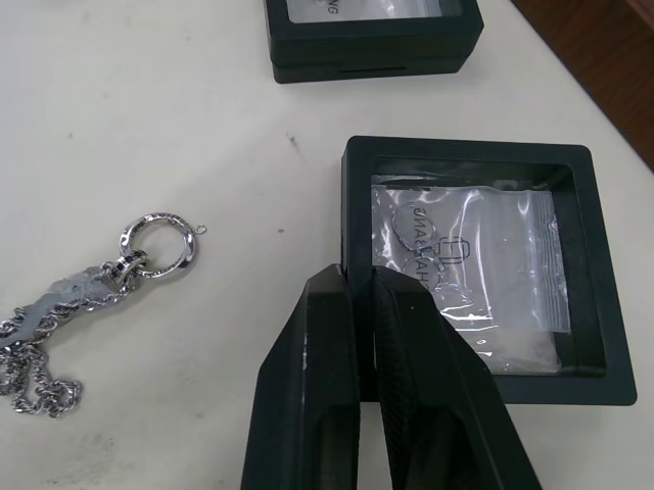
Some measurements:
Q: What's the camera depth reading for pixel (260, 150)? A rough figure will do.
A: 12 centimeters
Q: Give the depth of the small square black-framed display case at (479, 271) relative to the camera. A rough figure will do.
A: 11 centimeters
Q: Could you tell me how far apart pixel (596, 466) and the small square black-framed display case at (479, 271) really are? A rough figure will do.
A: 5 centimeters
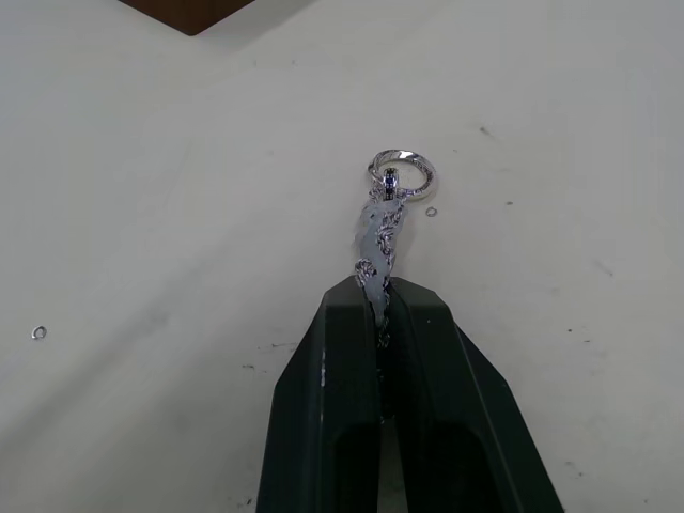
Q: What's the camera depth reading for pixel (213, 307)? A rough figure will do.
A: 9 centimeters
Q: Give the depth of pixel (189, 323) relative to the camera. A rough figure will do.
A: 9 centimeters
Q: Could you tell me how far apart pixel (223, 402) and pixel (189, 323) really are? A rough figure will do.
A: 2 centimeters
